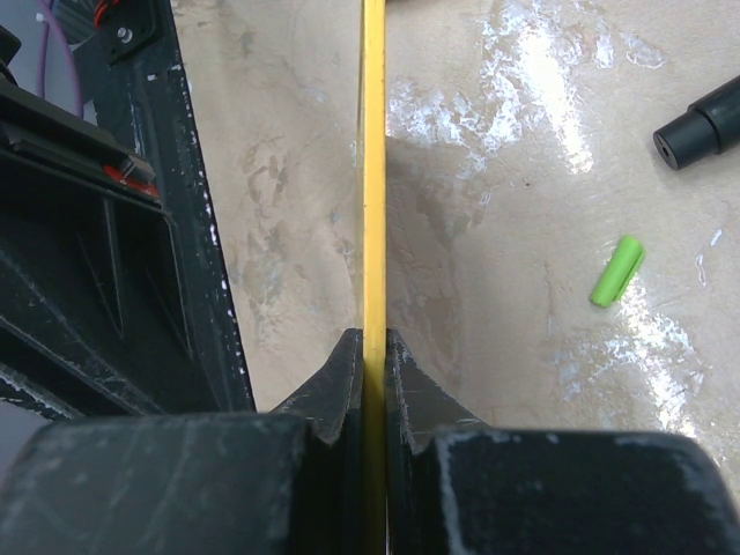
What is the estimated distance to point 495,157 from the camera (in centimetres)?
29.5

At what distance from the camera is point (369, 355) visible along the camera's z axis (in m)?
0.111

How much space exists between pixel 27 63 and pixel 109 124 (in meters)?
0.162

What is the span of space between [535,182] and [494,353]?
0.110 metres

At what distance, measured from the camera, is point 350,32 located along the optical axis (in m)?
0.345

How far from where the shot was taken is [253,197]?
37.0 cm

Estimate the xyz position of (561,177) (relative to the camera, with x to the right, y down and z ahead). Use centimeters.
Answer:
(11.2, -6.6, 27.8)

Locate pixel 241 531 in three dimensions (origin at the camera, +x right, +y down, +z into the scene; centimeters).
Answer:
(-0.9, 1.6, 2.8)

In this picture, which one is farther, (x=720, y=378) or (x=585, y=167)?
(x=585, y=167)

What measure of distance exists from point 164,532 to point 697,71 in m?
0.327

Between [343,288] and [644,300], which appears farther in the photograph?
[343,288]

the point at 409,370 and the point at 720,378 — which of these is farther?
the point at 720,378

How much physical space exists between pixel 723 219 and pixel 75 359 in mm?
298

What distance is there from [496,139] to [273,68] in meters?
0.199

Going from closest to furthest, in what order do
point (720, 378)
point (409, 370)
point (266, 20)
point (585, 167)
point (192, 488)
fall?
point (192, 488) → point (409, 370) → point (720, 378) → point (585, 167) → point (266, 20)

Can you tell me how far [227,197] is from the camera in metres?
0.381

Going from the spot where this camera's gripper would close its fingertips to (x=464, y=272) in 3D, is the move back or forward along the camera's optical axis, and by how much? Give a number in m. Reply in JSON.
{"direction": "forward", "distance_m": 0.148}

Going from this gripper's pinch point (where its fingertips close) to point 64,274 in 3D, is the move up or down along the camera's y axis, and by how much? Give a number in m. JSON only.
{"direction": "up", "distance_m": 0.020}

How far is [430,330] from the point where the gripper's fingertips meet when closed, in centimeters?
15.8

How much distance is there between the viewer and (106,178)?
136mm

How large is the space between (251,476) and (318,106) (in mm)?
357

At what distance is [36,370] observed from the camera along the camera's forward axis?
0.119m

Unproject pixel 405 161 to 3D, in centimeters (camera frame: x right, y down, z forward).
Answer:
(1.8, -8.7, 32.0)

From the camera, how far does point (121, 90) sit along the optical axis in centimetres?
43.6

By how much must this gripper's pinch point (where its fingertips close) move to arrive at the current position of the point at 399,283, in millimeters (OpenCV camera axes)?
(15, -19, 165)

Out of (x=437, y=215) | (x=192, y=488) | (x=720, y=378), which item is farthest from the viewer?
(x=437, y=215)

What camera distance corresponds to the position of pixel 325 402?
0.275ft
